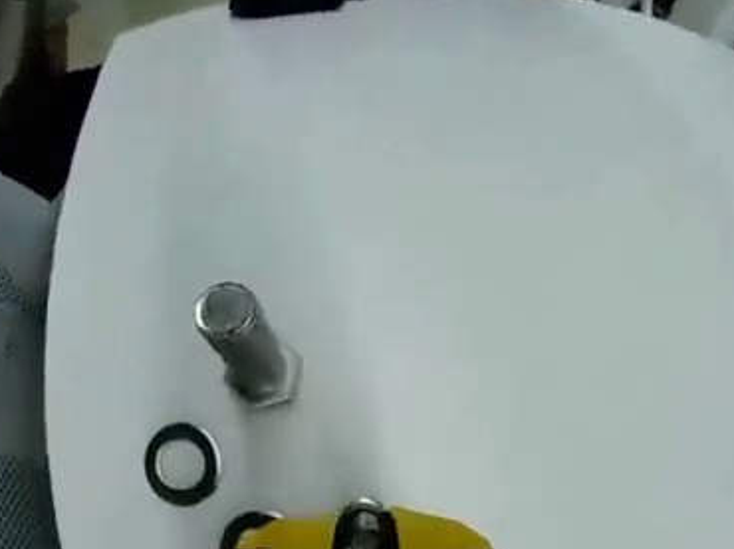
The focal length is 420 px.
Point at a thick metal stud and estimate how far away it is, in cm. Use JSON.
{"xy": [243, 341], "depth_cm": 12.2}
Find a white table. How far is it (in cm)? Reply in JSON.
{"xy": [578, 288], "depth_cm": 19.9}
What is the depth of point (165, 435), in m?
0.169
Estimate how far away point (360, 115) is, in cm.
24.8
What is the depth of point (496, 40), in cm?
29.9
